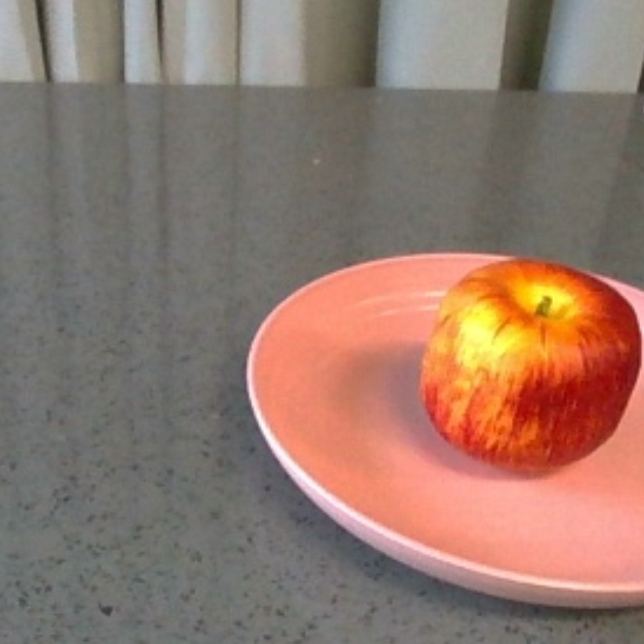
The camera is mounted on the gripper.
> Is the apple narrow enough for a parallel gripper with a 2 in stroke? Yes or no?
no
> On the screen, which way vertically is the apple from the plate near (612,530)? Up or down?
up
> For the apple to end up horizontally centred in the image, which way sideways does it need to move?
left
